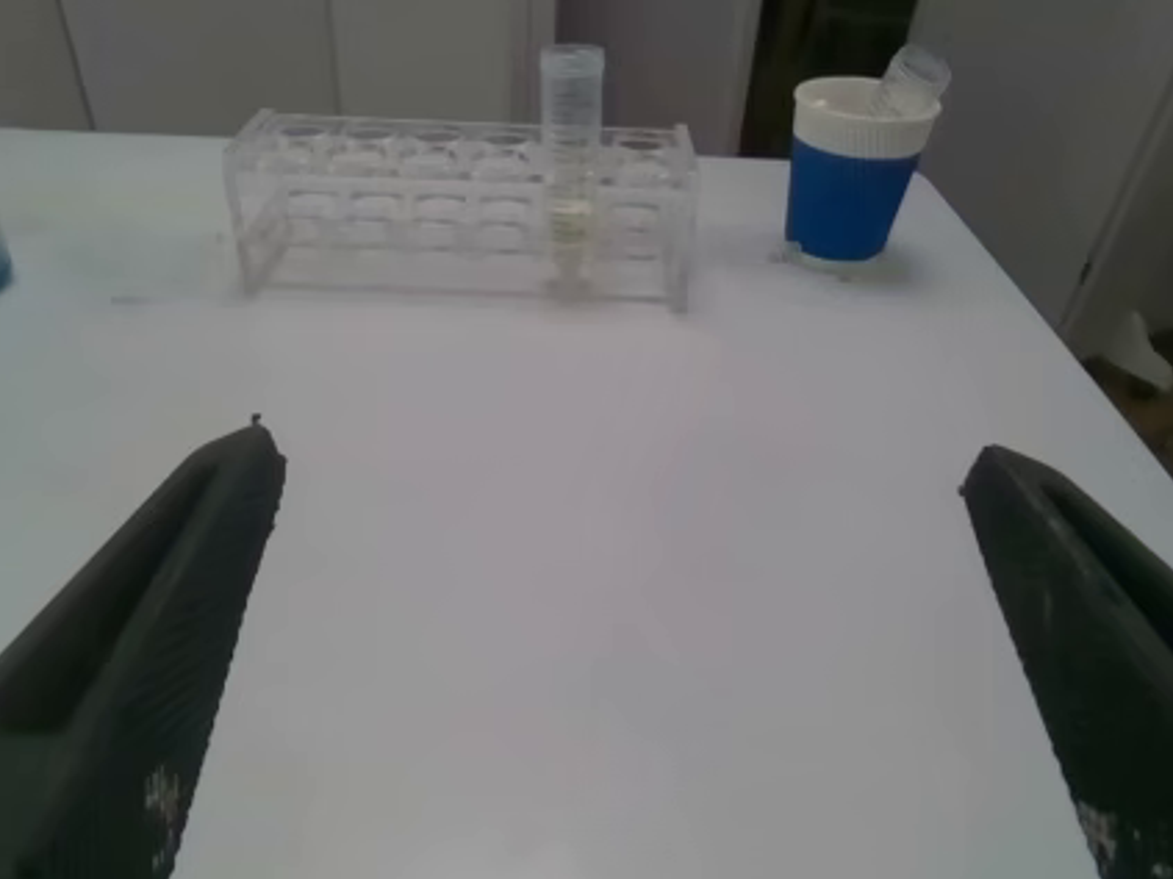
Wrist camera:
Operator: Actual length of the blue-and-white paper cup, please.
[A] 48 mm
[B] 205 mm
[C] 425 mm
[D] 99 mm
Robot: D
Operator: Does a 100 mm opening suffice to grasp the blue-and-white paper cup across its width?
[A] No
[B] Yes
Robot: B
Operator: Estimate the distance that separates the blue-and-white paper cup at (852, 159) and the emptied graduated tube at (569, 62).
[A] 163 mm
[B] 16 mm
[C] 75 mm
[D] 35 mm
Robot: A
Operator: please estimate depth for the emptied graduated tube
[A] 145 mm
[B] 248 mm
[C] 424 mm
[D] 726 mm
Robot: C
